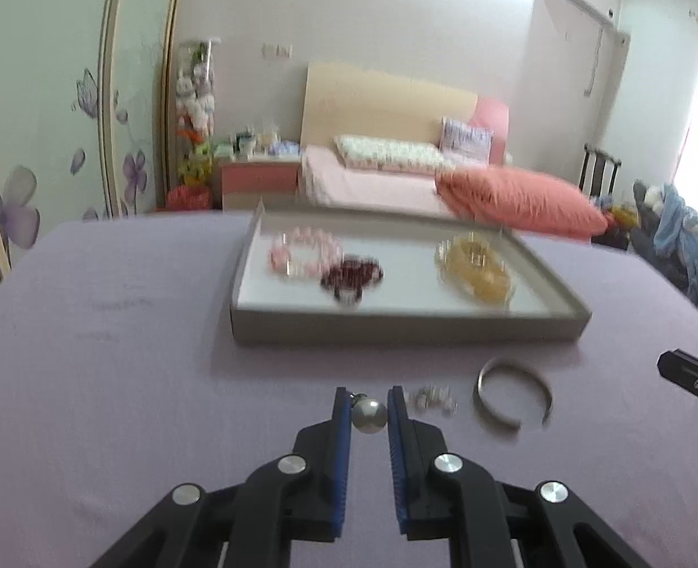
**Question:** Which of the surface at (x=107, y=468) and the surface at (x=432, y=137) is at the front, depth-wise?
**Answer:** The surface at (x=107, y=468).

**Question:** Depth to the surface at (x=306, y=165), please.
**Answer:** About 186.9 cm.

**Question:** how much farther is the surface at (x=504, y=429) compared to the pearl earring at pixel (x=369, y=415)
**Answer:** About 9.4 cm.

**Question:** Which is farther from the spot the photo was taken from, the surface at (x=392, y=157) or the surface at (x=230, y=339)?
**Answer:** The surface at (x=392, y=157).

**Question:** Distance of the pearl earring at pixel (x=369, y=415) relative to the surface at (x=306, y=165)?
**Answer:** About 191.5 cm.

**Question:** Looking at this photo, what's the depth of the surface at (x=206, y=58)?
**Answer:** About 156.0 cm.

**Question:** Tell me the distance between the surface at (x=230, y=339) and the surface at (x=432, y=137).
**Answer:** About 233.3 cm.

